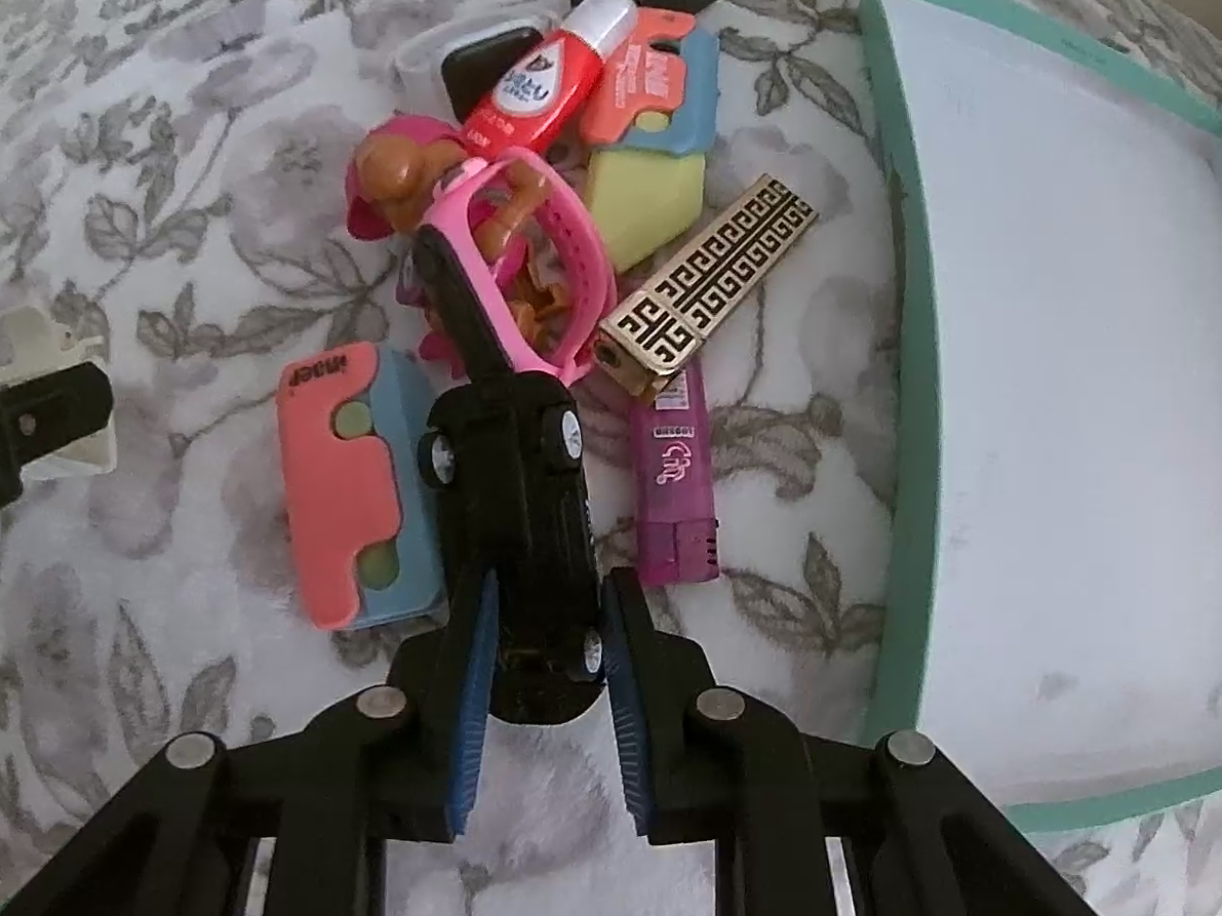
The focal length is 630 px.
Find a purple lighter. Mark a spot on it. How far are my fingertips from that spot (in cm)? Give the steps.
Where the fingertips would meet: pixel (546, 591), depth ~ 12.9 cm
Purple lighter: pixel (670, 428), depth ~ 14.9 cm
Ahead = object depth - fingertip depth = 14.9 - 12.9 = 2.0 cm
Right of the fingertips ~ 3.0 cm
Down from the fingertips ~ -3.4 cm
Distance = sqrt(ahead**2 + right**2 + down**2) = sqrt(2.0**2 + 3.0**2 + (-3.4)**2) = 5.0 cm
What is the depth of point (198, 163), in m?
0.22
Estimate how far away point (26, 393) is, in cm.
11.2
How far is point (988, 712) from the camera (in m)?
0.12
